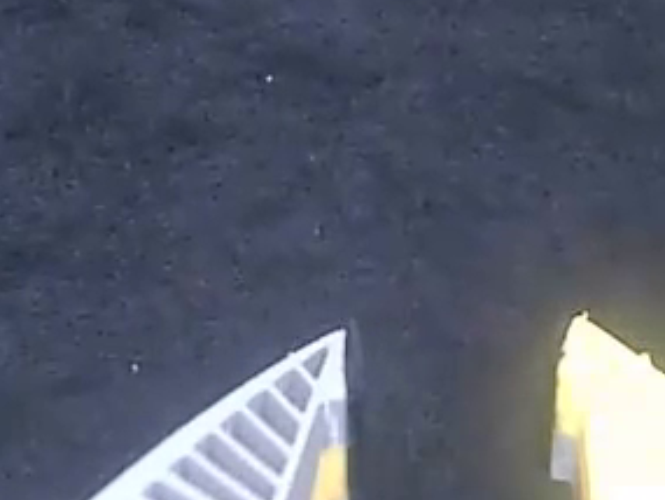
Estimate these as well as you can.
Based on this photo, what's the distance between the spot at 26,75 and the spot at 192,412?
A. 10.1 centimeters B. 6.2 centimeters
B.

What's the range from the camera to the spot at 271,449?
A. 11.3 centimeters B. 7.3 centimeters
A.

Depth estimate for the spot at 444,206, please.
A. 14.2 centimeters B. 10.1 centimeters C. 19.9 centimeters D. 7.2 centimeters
C.

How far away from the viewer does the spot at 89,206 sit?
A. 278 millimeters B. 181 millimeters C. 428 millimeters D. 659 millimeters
B.

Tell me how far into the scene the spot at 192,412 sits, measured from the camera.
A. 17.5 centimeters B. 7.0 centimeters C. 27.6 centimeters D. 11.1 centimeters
A.

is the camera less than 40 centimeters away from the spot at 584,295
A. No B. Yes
B.

